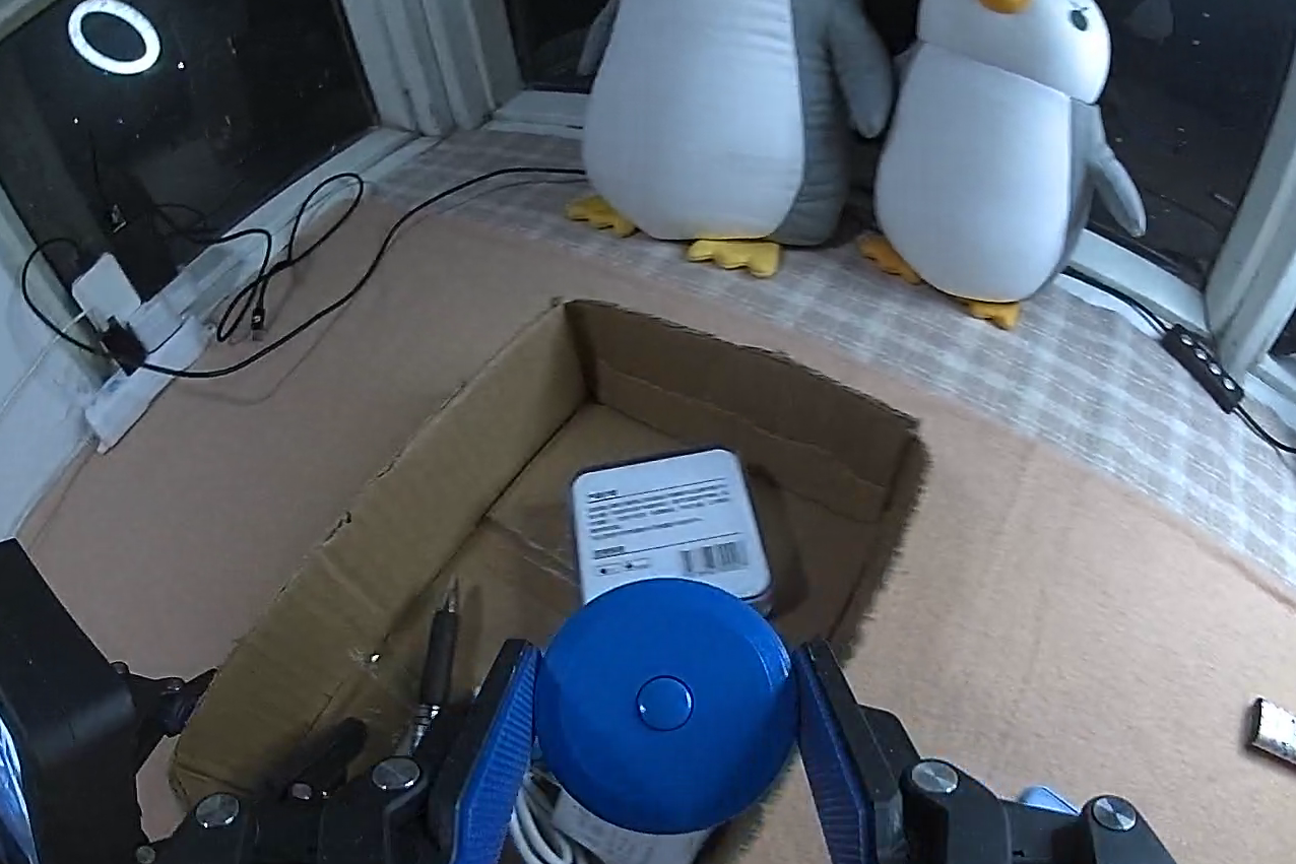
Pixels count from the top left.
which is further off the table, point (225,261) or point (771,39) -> point (771,39)
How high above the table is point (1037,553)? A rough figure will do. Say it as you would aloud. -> zero centimetres
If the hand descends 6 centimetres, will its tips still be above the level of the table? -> yep
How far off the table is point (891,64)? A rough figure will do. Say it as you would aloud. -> twelve centimetres
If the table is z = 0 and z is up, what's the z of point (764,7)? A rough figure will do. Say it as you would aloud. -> fifteen centimetres
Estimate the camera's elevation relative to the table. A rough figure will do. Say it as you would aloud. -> twenty-three centimetres
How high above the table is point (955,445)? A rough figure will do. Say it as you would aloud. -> zero centimetres
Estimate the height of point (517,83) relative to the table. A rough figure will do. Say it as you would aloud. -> three centimetres
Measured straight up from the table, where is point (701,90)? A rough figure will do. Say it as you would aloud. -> eleven centimetres
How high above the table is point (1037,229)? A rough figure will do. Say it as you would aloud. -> seven centimetres
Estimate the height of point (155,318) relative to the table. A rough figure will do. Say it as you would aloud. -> five centimetres
